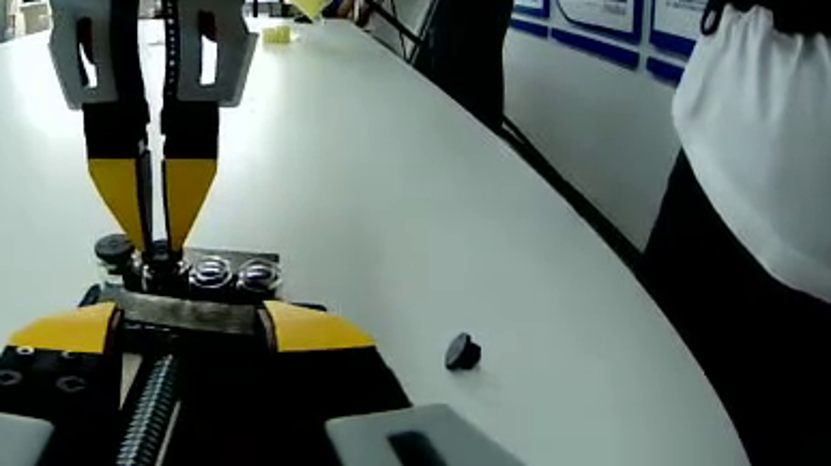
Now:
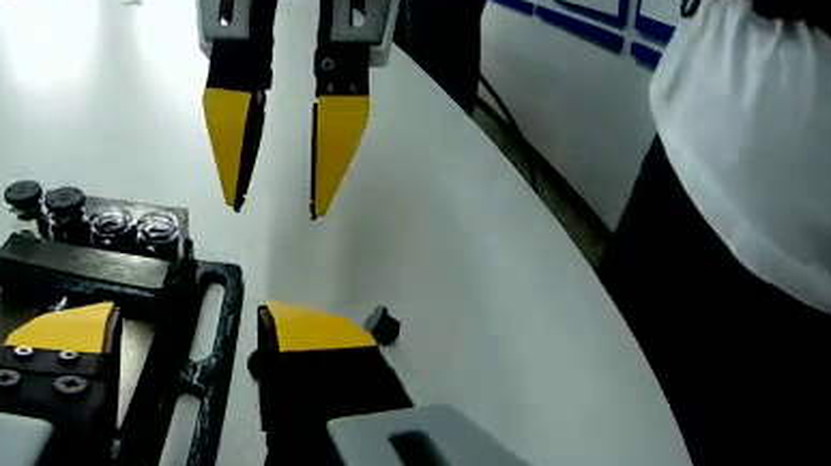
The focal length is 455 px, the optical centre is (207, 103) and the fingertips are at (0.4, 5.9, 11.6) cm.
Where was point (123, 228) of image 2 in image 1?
[223, 279]
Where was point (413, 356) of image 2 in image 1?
[495, 379]
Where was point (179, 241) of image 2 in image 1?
[278, 288]
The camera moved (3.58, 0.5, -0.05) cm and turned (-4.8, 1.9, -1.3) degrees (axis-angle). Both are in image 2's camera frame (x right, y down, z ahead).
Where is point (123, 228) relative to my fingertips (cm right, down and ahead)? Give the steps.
In image 1: (223, 279)
Lens distortion: small
Corrected for the turn = (223, 279) rotated by (4.8, -1.9, 1.3) degrees = (204, 237)
Parallax in x = 204 - 123 = 81 px
Pixels from centre = 204 - 207 = -3 px
Depth = (focal length * move right - pixels from centre * move ahead) / parallax = (455 * 3.58 - (-3) * (-0.05)) / 81 = (1628.9 - 0.15) / 81 = 1628.75 / 81 = 20.1 cm
Right of the camera ~ -3.9 cm
Down from the camera ~ 5.8 cm
Offset = (right, down, depth) - fingertips = (-3.9, 5.8, 20.1) - (0.4, 5.9, 11.6) = (-4.3, -0.1, 8.5) cm
Would the fingertips close on that exact spot? no
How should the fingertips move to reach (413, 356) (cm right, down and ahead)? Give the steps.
In image 1: (495, 379)
Lens distortion: too large to triangulate
Depth by eye ~ 17.5 cm
Right of the camera ~ 9.8 cm
Down from the camera ~ 12.0 cm
Offset = (right, down, depth) - fingertips = (9.8, 12.0, 17.5) - (0.4, 5.9, 11.6) = (9.4, 6.1, 5.9) cm
Would the fingertips close on that exact spot? no
